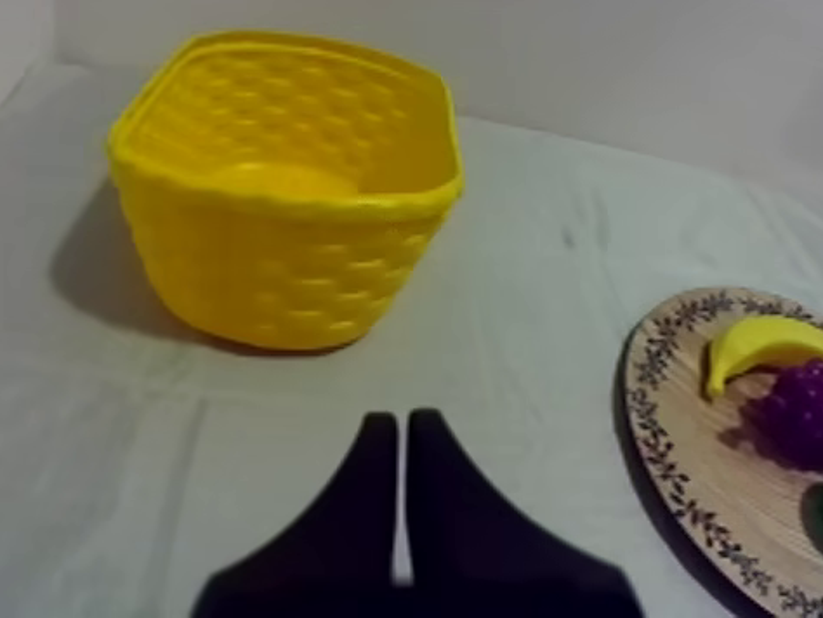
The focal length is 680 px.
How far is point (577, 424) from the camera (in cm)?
38.4
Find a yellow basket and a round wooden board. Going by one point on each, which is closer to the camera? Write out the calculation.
Yellow basket: pixel (285, 167), depth ≈ 53.1 cm
Round wooden board: pixel (740, 500), depth ≈ 34.8 cm
Compare the depths: 34.8 < 53.1
Answer: round wooden board
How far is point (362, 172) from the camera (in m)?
0.526
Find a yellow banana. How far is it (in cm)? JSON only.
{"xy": [764, 341], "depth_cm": 42.6}
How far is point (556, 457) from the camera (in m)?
0.362
